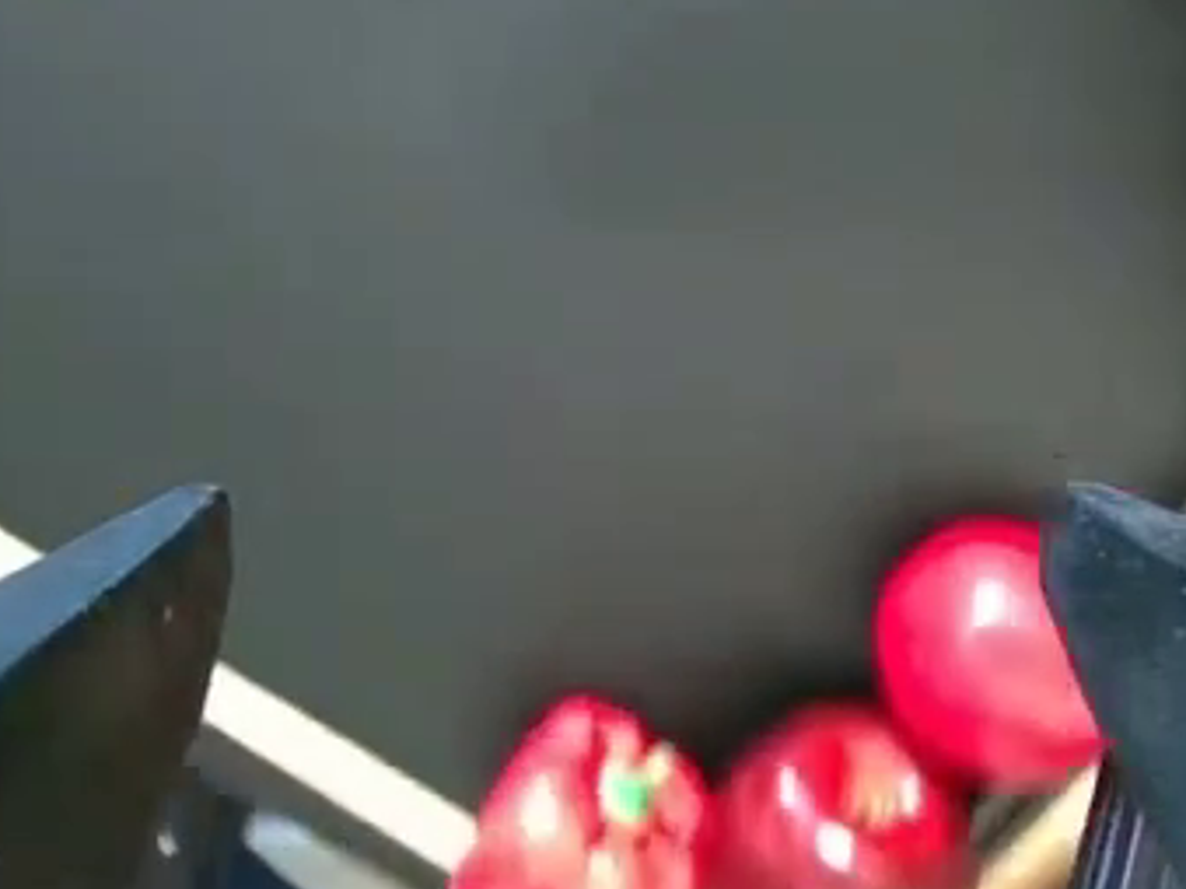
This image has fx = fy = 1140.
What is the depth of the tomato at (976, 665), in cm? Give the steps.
Actual span ≈ 7.9 cm
Opposite edges: (935, 532), (1013, 786)
Span in pixels = sqrt((1013 - 935)^2 + (786 - 532)^2) = 266 px
Depth = focal length * actual span / span in pixels = 1140 * 7.9 / 266 = 33.9 cm
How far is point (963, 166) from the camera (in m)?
0.322
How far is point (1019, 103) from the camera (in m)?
0.315
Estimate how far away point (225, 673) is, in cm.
40.2
